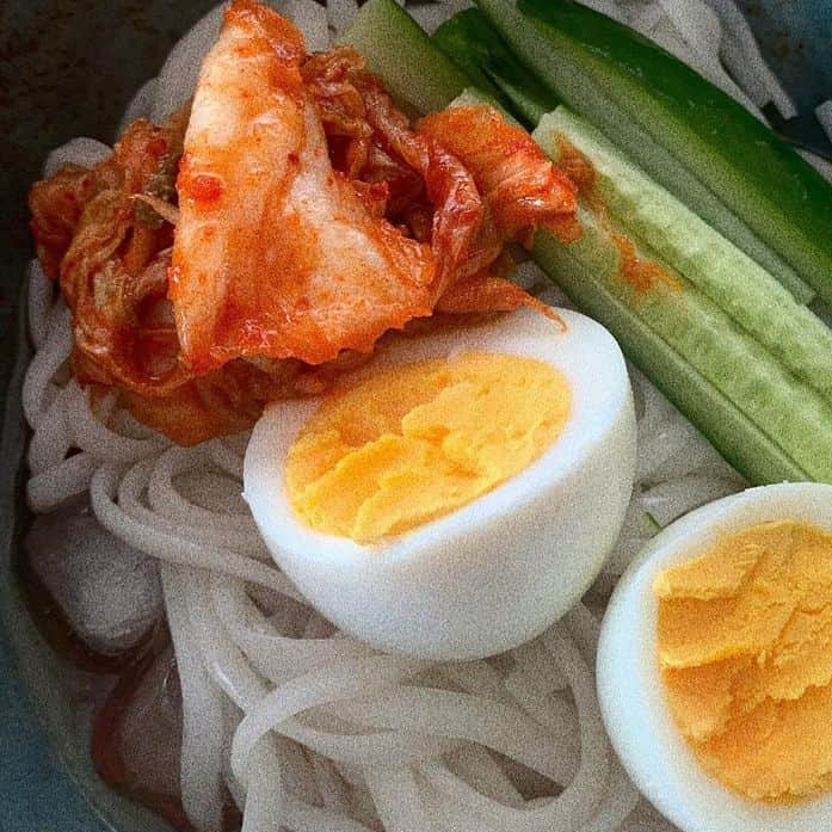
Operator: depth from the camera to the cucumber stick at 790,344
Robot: 0.341 m
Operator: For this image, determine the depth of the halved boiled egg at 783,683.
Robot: 0.317 m
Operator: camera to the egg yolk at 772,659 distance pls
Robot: 0.318 m
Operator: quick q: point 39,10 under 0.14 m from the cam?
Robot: no
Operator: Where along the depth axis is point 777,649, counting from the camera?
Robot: 0.318 m
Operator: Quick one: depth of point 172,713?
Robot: 0.345 m
